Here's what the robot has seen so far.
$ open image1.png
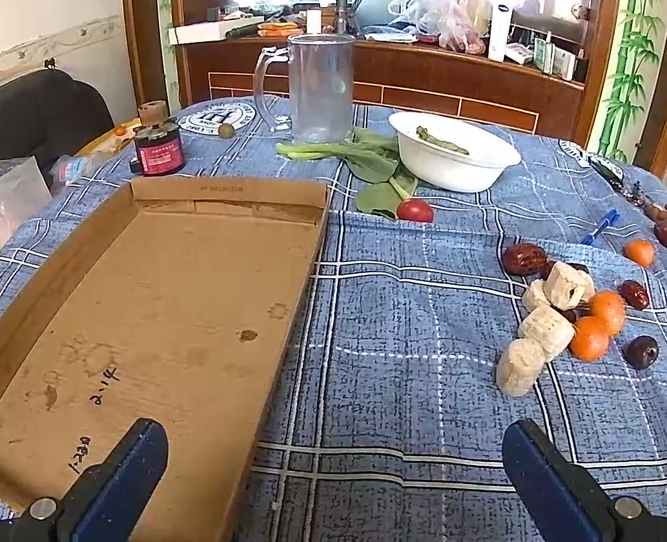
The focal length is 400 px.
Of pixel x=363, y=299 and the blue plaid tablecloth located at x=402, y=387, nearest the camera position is the blue plaid tablecloth located at x=402, y=387.
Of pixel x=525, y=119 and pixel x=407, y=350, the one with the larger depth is pixel x=525, y=119.
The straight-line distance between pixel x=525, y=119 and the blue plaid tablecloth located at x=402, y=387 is 90.4 cm.
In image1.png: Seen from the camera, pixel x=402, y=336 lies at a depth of 25.4 cm.
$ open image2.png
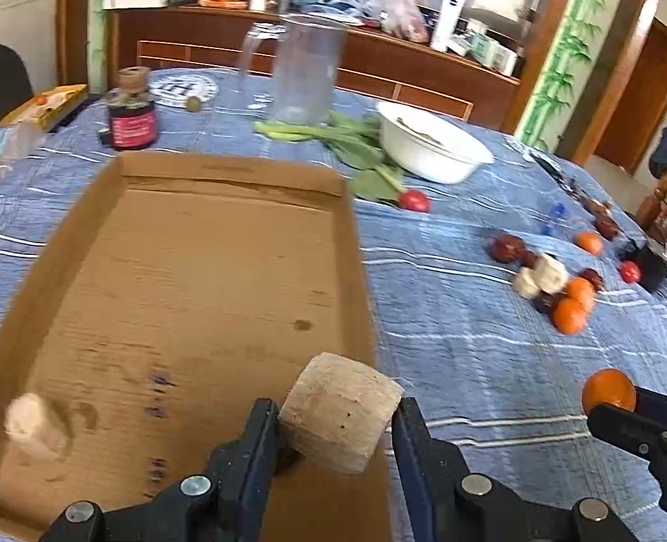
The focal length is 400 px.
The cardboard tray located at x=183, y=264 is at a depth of 26.9 cm.
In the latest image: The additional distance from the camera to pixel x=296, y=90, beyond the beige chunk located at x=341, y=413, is 33.1 cm.
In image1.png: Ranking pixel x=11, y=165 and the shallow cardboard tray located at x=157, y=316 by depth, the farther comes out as pixel x=11, y=165.
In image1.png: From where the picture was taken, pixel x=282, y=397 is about 21.9 cm away.
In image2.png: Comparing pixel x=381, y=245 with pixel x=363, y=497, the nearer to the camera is pixel x=363, y=497.
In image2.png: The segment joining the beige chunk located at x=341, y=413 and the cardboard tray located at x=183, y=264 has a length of 20.2 cm.
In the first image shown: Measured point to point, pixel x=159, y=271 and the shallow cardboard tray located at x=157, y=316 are 5.3 cm apart.
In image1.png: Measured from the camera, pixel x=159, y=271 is 29.8 cm away.
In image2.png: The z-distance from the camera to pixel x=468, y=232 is 37.8 cm.
